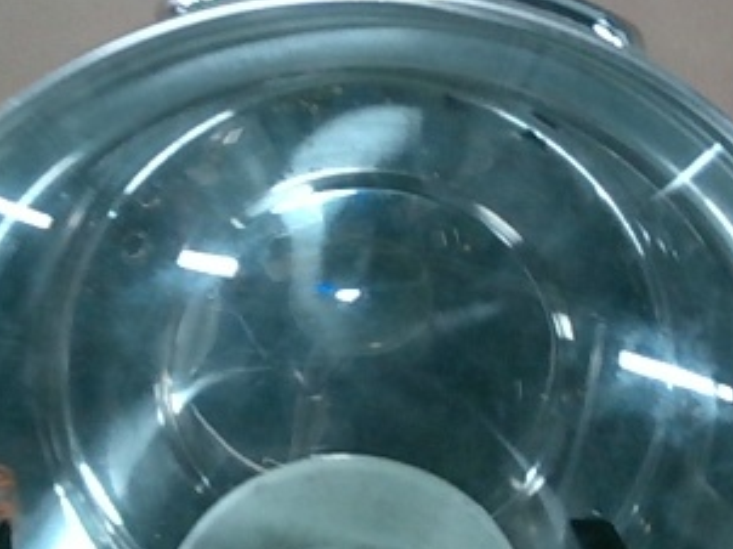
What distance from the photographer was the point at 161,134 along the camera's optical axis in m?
0.20

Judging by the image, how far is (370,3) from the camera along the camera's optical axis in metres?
0.18

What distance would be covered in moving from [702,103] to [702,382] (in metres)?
0.07

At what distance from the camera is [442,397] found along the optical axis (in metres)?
0.23

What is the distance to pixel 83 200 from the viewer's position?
20.9 cm

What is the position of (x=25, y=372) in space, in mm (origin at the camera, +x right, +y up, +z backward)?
(-80, -23, -222)

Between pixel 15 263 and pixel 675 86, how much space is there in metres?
0.15

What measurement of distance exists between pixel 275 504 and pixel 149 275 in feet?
0.23

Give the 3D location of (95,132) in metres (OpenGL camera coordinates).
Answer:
(-0.058, 0.030, -0.198)

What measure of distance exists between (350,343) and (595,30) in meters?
0.09

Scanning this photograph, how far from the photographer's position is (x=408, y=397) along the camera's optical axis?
0.742 ft

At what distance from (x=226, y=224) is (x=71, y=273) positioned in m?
0.04

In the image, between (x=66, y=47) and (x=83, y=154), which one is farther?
(x=66, y=47)

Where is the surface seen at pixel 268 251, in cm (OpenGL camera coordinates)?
(-2.3, 0.6, -21.9)

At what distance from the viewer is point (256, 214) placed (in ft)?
0.71

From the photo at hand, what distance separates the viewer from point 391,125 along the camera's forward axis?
20.7cm

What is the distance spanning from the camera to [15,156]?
0.20 metres

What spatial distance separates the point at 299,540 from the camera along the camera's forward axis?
0.18 meters

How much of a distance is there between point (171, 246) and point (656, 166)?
11.0cm
